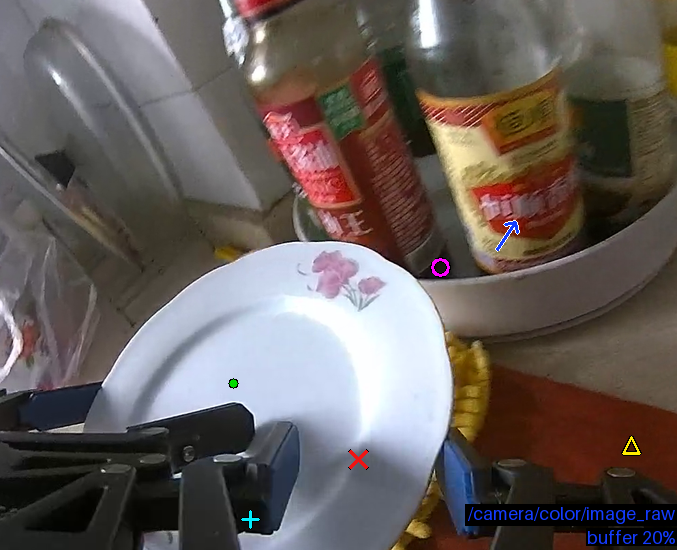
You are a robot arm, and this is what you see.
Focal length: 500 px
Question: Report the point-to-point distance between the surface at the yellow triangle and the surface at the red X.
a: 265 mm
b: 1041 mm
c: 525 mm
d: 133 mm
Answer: d

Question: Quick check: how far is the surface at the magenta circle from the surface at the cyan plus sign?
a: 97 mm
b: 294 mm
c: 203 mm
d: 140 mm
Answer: c

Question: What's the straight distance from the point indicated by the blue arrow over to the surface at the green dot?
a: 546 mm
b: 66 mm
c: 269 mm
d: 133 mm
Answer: d

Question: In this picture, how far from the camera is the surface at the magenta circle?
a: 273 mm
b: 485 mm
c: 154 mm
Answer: a

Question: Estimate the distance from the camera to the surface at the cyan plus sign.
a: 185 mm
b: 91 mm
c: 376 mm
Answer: b

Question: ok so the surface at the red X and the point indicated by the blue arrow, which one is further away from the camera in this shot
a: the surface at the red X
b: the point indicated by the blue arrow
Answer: b

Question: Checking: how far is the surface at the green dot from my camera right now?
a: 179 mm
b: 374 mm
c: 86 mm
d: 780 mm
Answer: a

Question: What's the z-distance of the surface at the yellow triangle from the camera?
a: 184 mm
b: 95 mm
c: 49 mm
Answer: a

